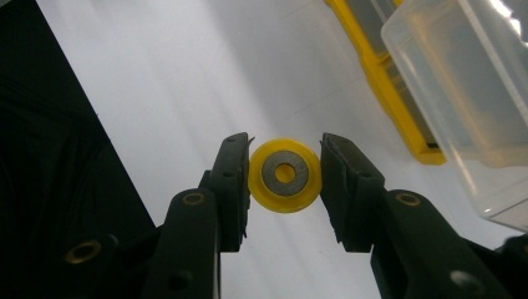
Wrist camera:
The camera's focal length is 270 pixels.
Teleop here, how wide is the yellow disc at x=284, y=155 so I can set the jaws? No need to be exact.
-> 2 cm
